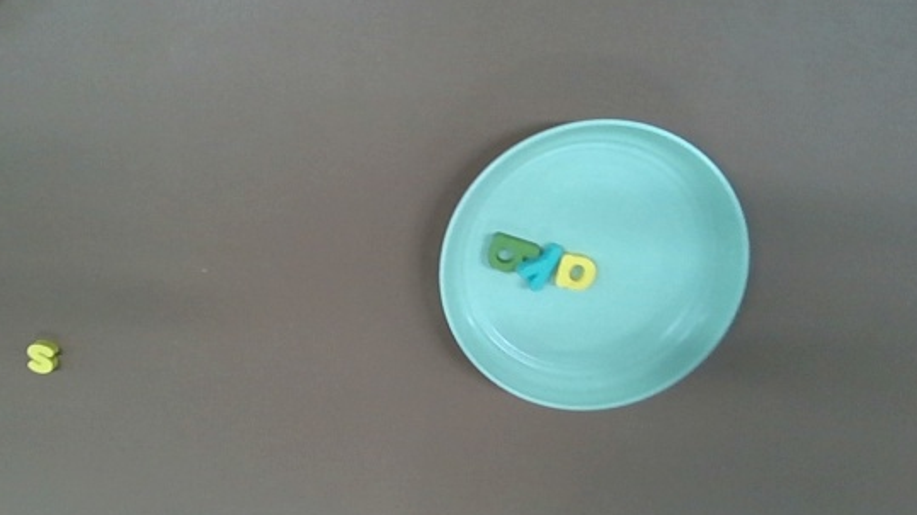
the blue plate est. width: 8 inches
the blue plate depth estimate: 17 inches
